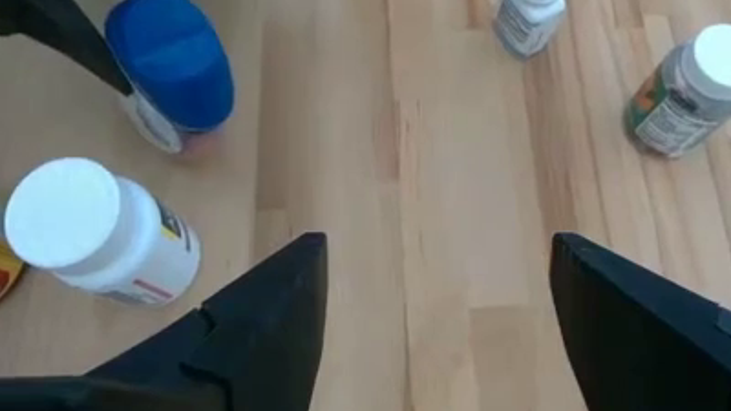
A vertical line sweeps across the photo from left to right. Which does it reach last, the white-capped bottle at pixel column 530, row 13 or the blue bottle at pixel column 161, row 33?
the white-capped bottle

From the camera's view, would pushing the blue bottle at pixel column 161, row 33 on its right side make it slide toward the white-capped bottle at pixel column 530, row 13?
no

If the camera moved only as far as the white-capped bottle at pixel column 530, row 13 is away, would it still fall short of the blue bottle at pixel column 161, row 33?
no

